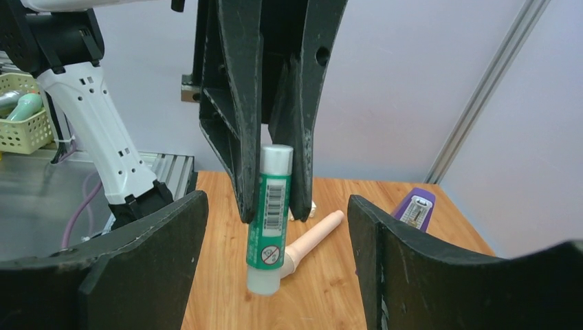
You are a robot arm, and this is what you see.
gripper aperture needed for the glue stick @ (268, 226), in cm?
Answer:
roughly 1.5 centimetres
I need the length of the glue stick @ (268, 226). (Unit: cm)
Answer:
Looks like 7.4 centimetres.
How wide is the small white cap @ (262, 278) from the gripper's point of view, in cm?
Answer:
Around 1.6 centimetres across.
